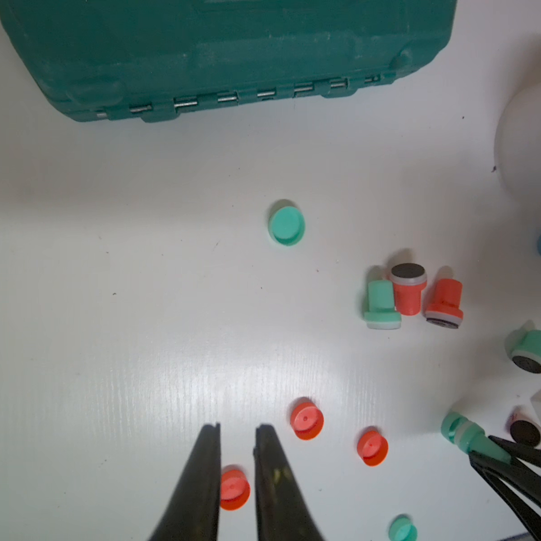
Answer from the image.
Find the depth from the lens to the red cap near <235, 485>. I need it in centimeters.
It's about 23.7 centimeters away.

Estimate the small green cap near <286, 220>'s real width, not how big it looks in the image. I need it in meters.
The small green cap near <286, 220>: about 0.027 meters.

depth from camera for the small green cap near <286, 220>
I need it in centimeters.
Roughly 22.1 centimeters.

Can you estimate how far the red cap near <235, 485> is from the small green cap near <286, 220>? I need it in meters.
I'd say 0.196 meters.

